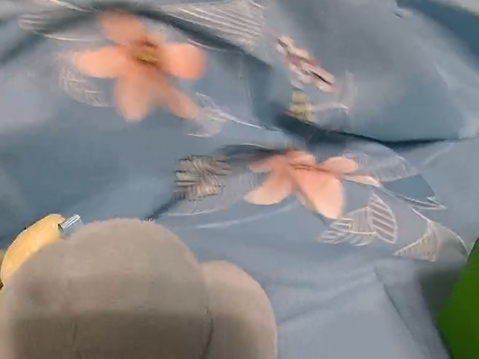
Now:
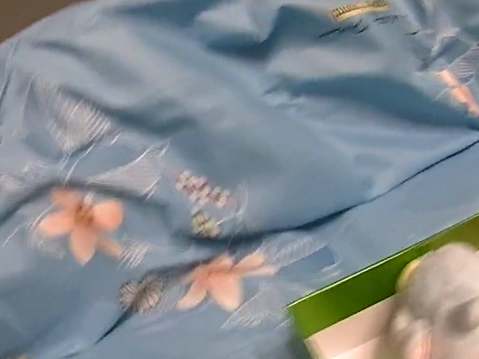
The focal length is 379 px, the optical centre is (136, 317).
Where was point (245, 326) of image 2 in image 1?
[351, 244]
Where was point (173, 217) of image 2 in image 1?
[273, 84]
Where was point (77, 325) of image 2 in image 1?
[102, 208]
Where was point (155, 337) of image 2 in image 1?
[223, 237]
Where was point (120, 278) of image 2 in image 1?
[183, 150]
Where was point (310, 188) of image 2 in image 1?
[415, 104]
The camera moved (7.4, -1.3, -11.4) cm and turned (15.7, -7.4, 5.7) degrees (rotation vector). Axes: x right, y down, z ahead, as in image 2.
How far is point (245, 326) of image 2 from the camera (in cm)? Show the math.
Match in image 1: (351, 244)
Lens distortion: too large to triangulate
Depth by eye: about 31.4 cm
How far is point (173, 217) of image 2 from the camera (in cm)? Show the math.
Match in image 1: (273, 84)
Lens distortion: too large to triangulate
Depth by eye: about 35.8 cm
